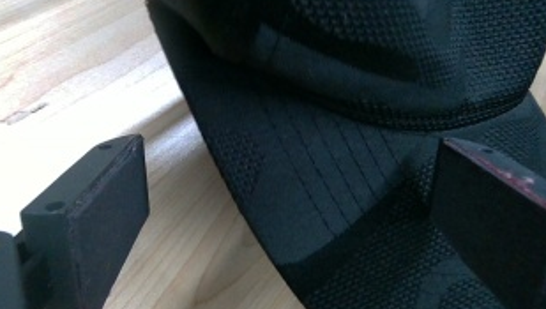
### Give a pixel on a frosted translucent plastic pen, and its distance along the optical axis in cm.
I can't find the frosted translucent plastic pen in this picture.

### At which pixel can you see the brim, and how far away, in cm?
x=373, y=189, 11 centimeters

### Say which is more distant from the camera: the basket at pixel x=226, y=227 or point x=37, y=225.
The camera can't see the basket from here.

